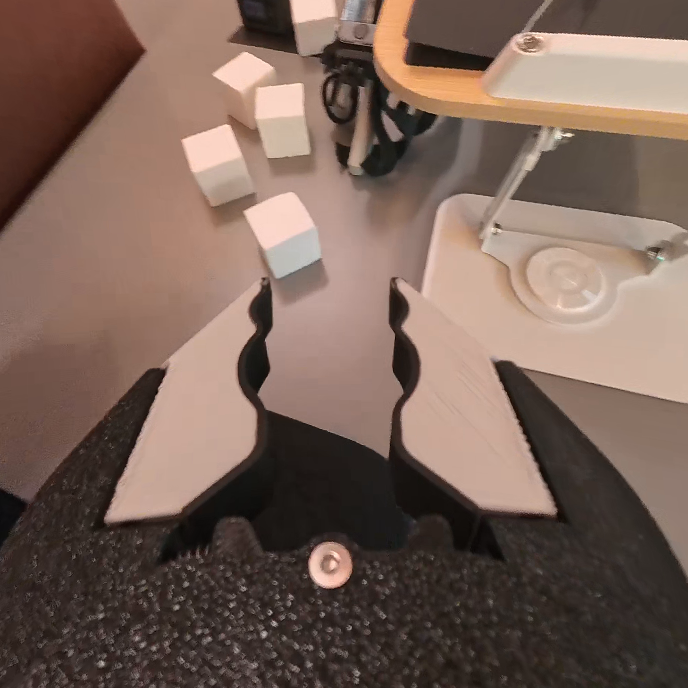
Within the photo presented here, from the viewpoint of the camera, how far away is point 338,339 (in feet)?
1.088

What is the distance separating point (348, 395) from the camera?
0.314m

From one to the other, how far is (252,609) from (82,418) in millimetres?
344

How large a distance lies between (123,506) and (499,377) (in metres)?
0.080

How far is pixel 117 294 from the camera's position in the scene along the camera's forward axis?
1.186ft

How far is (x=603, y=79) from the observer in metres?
0.166

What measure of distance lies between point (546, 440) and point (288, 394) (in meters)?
0.257

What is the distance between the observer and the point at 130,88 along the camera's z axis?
0.469 metres

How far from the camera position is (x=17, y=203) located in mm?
434

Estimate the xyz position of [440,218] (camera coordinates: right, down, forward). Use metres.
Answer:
(0.094, -0.123, 0.365)

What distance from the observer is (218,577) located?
0.169 ft

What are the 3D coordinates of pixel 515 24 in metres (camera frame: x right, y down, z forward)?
(0.088, -0.165, 0.188)

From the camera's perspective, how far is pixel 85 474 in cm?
6.8

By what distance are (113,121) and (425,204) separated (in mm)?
402

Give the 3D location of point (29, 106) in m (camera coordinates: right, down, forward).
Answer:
(-0.361, -0.272, 0.408)

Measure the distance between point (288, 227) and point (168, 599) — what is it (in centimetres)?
29.9

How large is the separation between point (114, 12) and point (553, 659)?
708 mm

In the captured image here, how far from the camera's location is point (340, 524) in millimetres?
263
